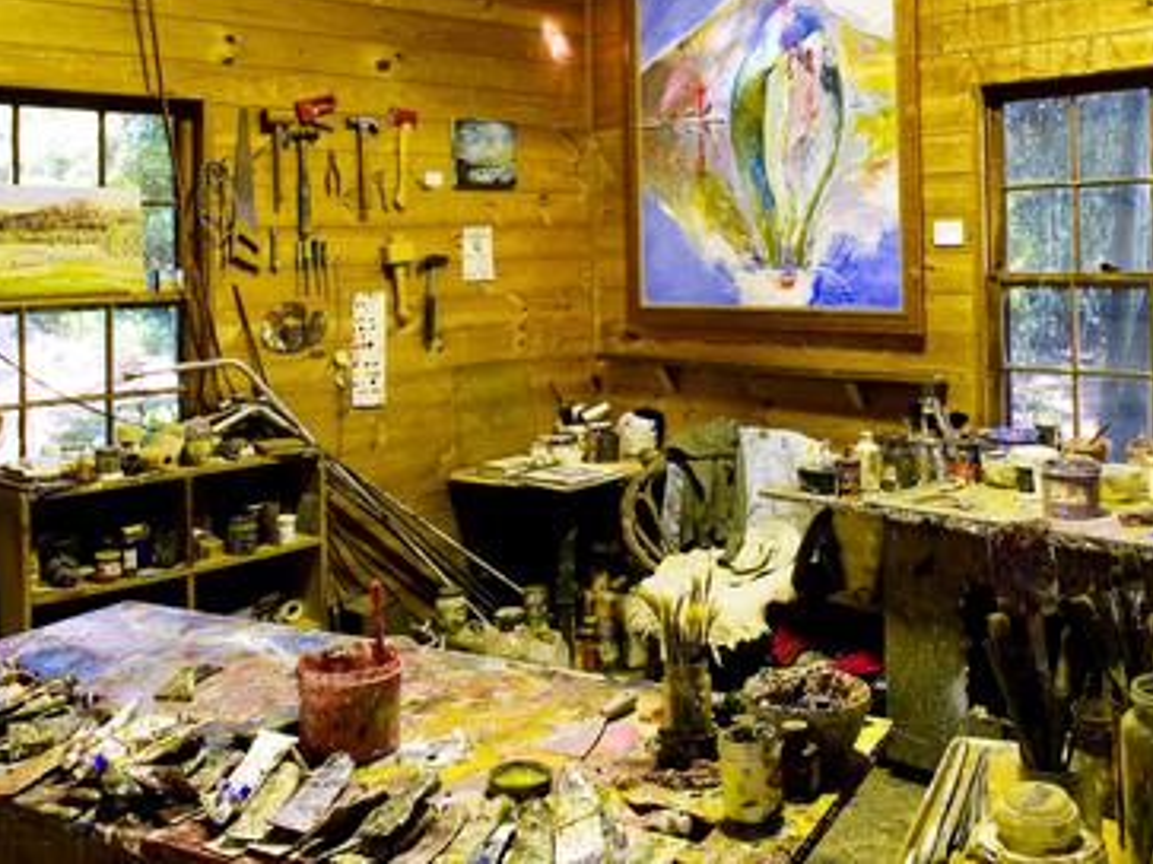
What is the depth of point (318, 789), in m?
1.69
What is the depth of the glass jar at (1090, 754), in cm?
164.6
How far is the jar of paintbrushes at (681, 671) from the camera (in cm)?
190.7
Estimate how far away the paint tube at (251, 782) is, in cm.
176.0
